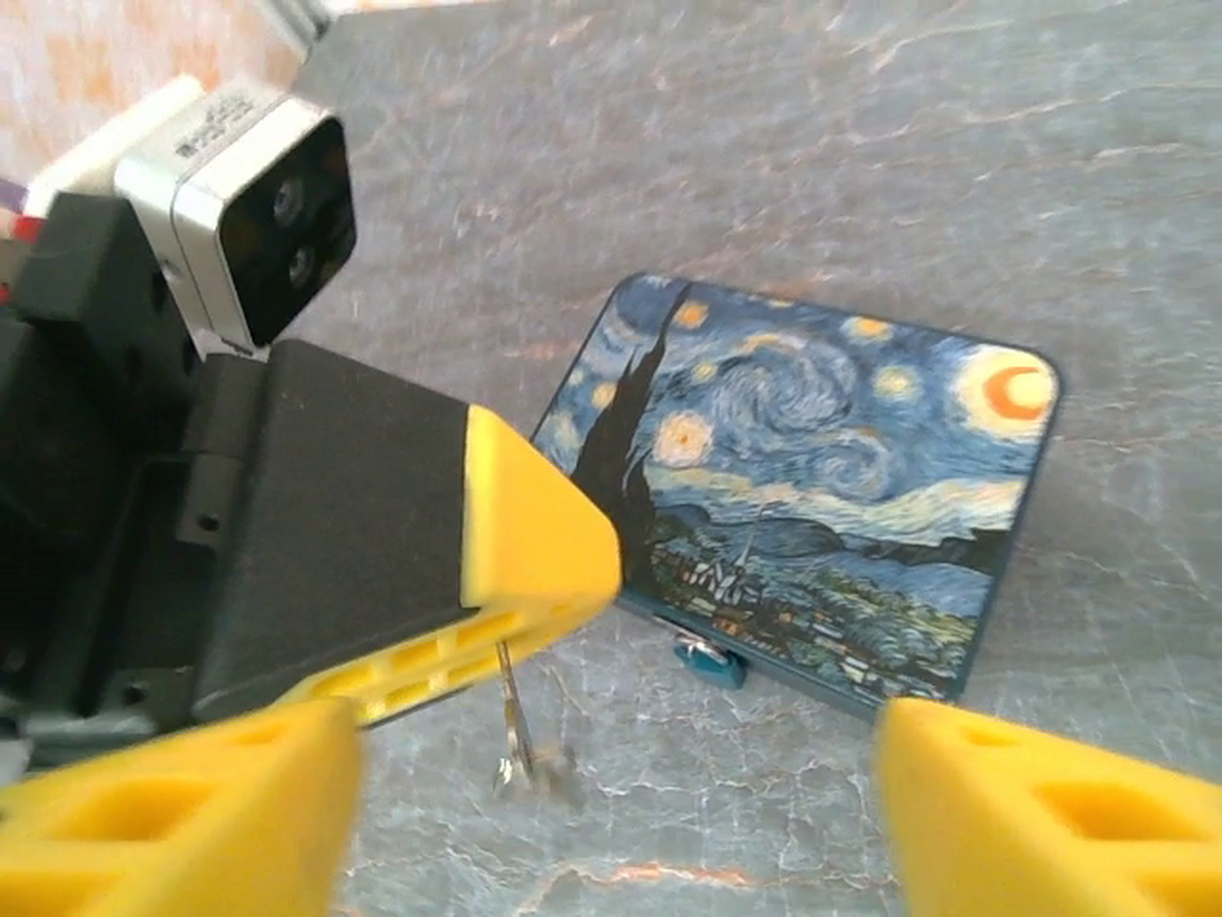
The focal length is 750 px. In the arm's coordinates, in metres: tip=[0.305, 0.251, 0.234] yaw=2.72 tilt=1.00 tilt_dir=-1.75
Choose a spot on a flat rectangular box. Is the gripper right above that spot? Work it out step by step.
Flat rectangular box: pixel (842, 478)
Spot straight below the gripper: (829, 818)
Gap right in the image ≈ 0.026 m
Gap up in the image ≈ 0.098 m
Image right, in the arm's axes = (cos(yaw), sin(yaw)) = (cos(2.72), sin(2.72)) = (-0.912, 0.409)
Image up, in the arm's axes = (-sin(yaw), cos(yaw)) = (-0.409, -0.912)
Move = gap right × image right + gap up × image up = 0.026 × (-0.912, 0.409) + 0.098 × (-0.409, -0.912) = (-0.064, -0.079) m
Goal = tip + move = (0.305, 0.251) + (-0.064, -0.079) = (0.241, 0.172) m
Distance to move = √((-0.064)² + (-0.079)²) = 0.102 m
Lined up (within 0.02 m)? 0.102 ≥ 0.02, so no
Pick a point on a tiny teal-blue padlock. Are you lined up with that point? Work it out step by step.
Tiny teal-blue padlock: pixel (711, 661)
Spot straight below the gripper: (829, 818)
Gap right in the image ≈ -0.032 m
Gap up in the image ≈ 0.052 m
Image right, in the arm's axes = (cos(yaw), sin(yaw)) = (cos(2.72), sin(2.72)) = (-0.912, 0.409)
Image up, in the arm's axes = (-sin(yaw), cos(yaw)) = (-0.409, -0.912)
Move = gap right × image right + gap up × image up = -0.032 × (-0.912, 0.409) + 0.052 × (-0.409, -0.912) = (0.008, -0.061) m
Goal = tip + move = (0.305, 0.251) + (0.008, -0.061) = (0.313, 0.190) m
Distance to move = √(0.008² + (-0.061)²) = 0.062 m
Lined up (within 0.02 m)? 0.062 ≥ 0.02, so no
